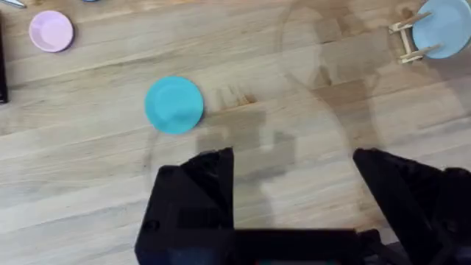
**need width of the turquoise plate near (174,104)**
approximately 0.117 meters

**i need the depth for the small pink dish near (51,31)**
approximately 0.522 meters

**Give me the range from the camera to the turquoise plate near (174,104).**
approximately 0.538 meters

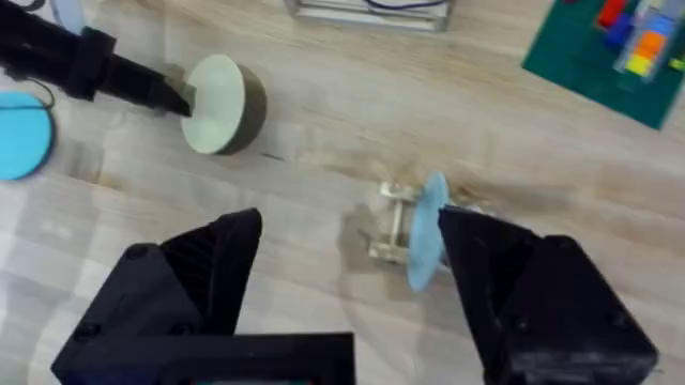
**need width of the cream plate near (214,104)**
approximately 0.090 meters

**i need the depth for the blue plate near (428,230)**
approximately 0.372 meters

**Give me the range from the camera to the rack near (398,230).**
approximately 0.439 meters

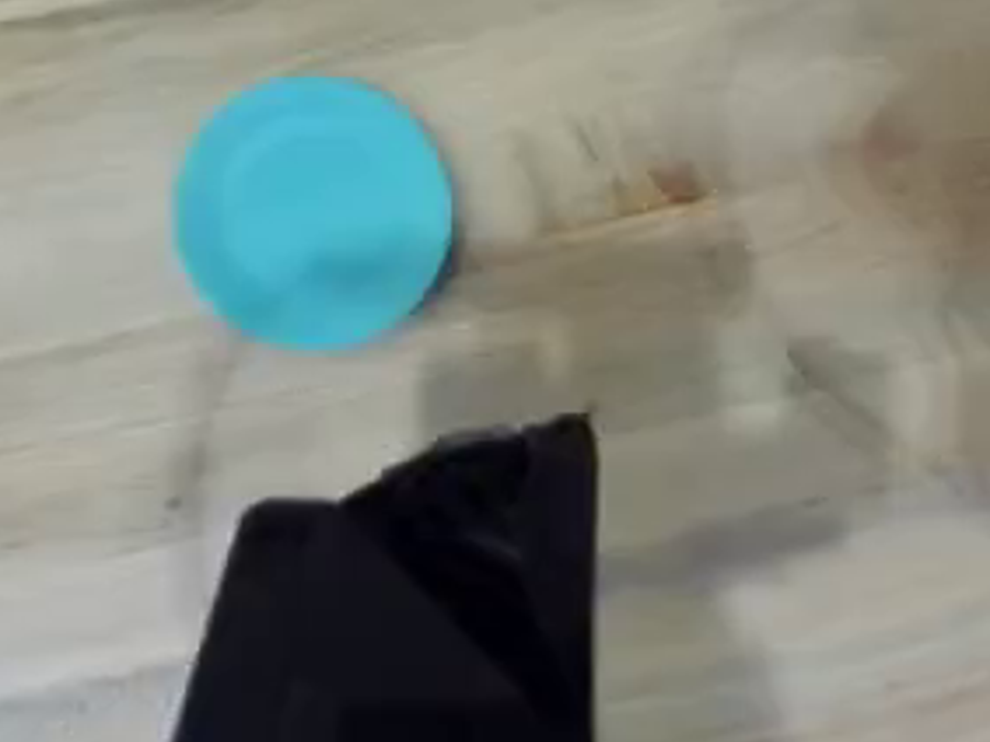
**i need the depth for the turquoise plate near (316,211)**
approximately 0.538 meters

